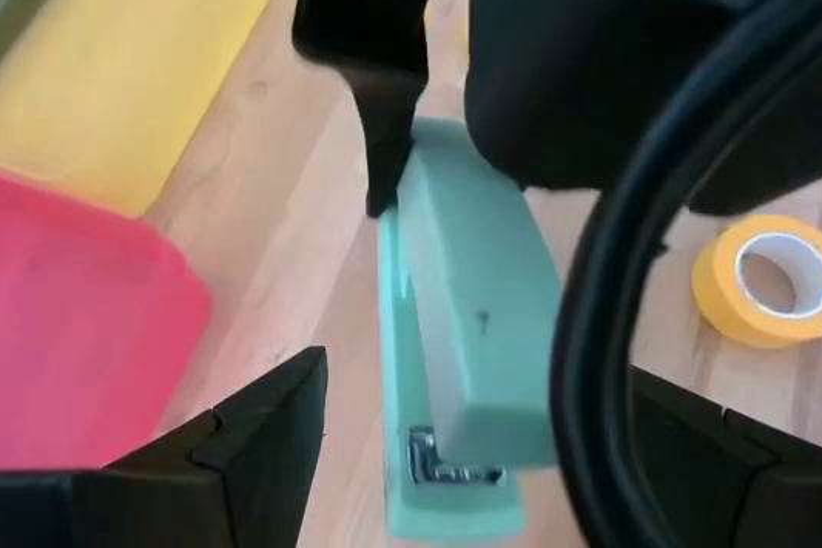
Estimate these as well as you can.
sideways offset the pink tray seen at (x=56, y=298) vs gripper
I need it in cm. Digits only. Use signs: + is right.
-21.3
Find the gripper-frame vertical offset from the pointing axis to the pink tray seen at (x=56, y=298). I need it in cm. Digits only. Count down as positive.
5.8
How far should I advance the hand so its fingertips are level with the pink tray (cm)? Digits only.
17.4
